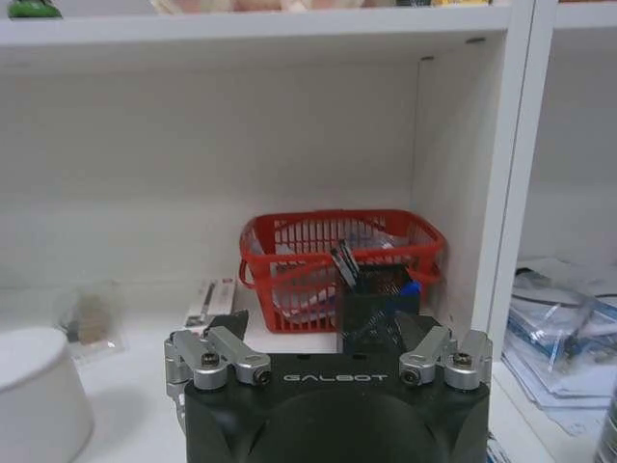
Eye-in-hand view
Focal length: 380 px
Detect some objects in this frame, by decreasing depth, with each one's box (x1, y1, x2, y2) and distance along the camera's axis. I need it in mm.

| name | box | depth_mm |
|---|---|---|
| clear plastic bag | [54, 282, 125, 366] | 502 |
| red plastic basket | [239, 209, 445, 333] | 419 |
| black pen | [331, 248, 356, 288] | 400 |
| clear plastic bag | [508, 271, 617, 370] | 397 |
| black pen | [338, 239, 360, 279] | 395 |
| black mesh pen holder | [336, 264, 419, 354] | 344 |
| white round container | [0, 327, 94, 463] | 287 |

